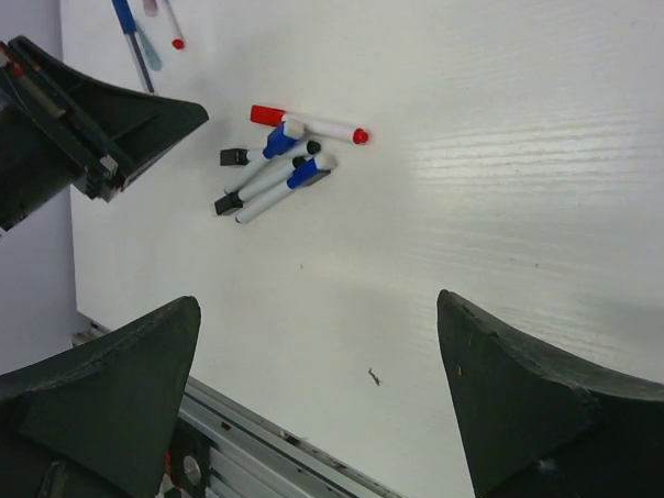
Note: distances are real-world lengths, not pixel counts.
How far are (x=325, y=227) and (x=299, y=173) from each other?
1.59 inches

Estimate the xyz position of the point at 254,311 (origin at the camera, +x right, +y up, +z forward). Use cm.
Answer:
(-6.4, -5.2, 35.8)

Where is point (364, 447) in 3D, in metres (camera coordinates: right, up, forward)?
(0.022, -0.133, 0.289)

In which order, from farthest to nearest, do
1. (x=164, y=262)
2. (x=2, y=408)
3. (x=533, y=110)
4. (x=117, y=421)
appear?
(x=164, y=262)
(x=533, y=110)
(x=117, y=421)
(x=2, y=408)

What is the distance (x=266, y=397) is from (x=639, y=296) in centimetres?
27.3

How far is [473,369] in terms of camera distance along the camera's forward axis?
0.362ft

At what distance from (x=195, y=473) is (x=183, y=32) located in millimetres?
430

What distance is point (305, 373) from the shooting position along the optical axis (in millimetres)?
322

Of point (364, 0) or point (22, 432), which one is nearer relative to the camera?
point (22, 432)

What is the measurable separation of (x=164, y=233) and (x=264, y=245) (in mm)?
164

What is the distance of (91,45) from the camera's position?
1.778 feet

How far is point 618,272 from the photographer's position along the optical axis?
0.602ft

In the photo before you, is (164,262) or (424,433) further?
(164,262)

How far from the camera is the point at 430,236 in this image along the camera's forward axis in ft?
0.797

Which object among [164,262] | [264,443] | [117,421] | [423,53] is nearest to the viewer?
[117,421]

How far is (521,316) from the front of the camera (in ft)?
0.697

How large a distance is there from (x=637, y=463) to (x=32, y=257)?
2.460 feet

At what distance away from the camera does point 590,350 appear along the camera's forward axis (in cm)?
19.3

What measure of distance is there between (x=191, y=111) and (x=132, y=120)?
44 millimetres

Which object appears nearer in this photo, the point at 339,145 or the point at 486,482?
the point at 486,482

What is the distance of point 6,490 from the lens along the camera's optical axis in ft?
0.213

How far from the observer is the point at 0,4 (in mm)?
580

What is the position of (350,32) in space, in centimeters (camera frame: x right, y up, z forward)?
(1.1, 13.5, 26.9)
